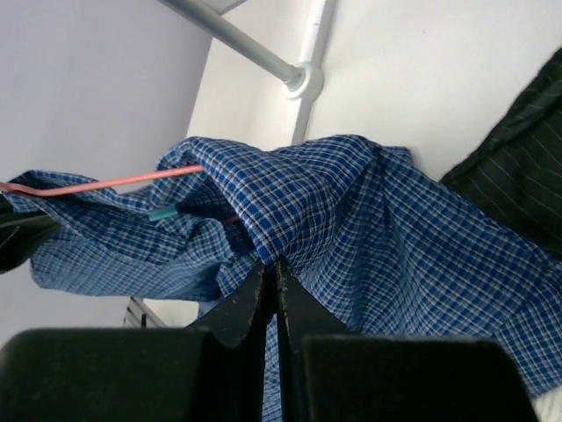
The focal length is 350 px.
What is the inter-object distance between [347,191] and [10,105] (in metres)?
0.743

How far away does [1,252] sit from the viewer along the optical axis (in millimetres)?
251

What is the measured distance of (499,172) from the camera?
27.7 cm

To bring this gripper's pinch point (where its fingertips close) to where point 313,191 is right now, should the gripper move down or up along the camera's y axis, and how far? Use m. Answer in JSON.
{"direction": "up", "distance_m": 0.031}

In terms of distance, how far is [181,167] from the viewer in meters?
0.200

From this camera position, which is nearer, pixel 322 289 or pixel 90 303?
pixel 322 289

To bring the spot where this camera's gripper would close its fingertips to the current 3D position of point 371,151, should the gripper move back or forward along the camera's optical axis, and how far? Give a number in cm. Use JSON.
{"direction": "forward", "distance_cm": 7.5}

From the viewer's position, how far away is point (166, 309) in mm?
707

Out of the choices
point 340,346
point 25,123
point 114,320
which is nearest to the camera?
point 340,346

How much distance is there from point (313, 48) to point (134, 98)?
19.43 inches

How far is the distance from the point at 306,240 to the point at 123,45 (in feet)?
2.652

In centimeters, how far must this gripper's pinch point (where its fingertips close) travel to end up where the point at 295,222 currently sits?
2.0

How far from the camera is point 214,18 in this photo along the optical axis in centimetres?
39.1

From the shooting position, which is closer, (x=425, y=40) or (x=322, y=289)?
(x=322, y=289)

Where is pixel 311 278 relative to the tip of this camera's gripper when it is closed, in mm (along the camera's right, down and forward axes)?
(23, 21, 72)

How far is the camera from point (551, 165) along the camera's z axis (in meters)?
0.260

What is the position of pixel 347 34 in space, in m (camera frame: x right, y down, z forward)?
(0.093, -0.250, 0.477)

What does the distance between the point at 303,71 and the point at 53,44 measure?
0.549 m

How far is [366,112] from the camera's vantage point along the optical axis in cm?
42.1

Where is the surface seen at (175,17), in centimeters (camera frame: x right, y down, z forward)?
(-25.8, -48.0, 83.1)

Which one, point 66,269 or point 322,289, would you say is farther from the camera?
point 66,269

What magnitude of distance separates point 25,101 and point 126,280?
61.1 cm

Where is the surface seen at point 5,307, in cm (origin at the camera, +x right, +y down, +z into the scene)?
(-56.4, 19.1, 69.7)

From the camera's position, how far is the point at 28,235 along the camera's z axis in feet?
0.826

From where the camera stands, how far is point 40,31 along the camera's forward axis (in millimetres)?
670

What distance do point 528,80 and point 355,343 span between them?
0.355 metres

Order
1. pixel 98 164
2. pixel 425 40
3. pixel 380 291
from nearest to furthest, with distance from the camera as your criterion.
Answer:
pixel 380 291, pixel 425 40, pixel 98 164
